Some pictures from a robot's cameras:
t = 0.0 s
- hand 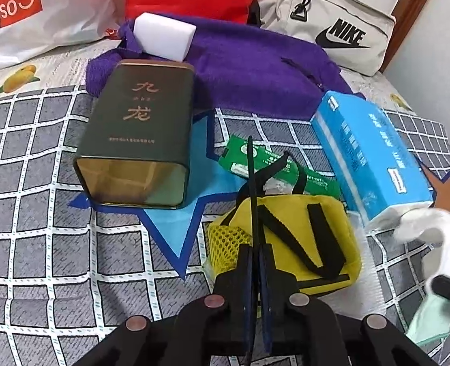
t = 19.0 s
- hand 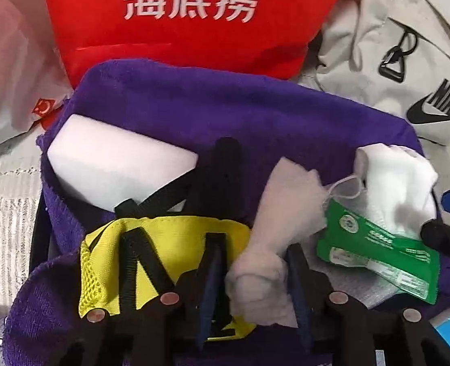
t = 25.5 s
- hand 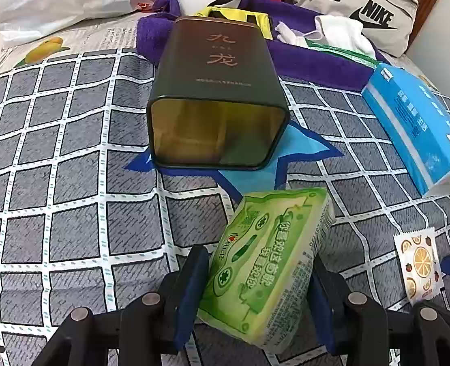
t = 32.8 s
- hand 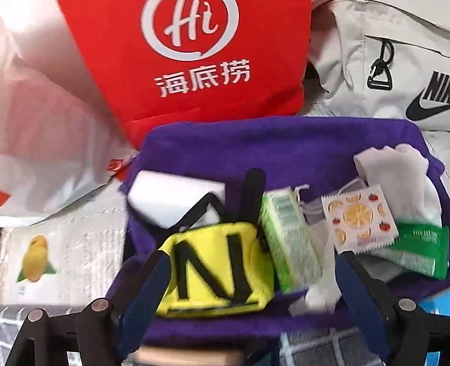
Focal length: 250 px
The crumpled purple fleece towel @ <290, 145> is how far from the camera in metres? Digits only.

0.28

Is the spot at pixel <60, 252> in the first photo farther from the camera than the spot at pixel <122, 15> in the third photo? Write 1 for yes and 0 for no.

0

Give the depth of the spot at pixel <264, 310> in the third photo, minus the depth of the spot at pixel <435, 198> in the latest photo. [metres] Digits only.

-0.10

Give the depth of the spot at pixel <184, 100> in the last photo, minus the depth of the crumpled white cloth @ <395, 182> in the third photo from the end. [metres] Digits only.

0.09

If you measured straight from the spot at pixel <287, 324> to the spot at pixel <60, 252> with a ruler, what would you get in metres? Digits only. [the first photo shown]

0.17

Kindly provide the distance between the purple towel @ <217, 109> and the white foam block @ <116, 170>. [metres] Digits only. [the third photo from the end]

0.12

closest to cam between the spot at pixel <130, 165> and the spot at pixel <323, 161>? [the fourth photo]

spot at pixel <323, 161>

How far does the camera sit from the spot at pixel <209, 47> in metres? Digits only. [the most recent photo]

0.21

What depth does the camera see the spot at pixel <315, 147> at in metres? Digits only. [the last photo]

0.27

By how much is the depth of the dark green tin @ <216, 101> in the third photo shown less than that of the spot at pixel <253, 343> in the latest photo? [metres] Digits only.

0.05

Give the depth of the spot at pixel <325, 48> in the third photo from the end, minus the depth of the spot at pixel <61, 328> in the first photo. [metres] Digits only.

0.10

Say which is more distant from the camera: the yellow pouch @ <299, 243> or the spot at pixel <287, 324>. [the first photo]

yellow pouch @ <299, 243>

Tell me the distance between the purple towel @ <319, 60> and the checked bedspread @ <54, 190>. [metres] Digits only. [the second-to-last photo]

0.28

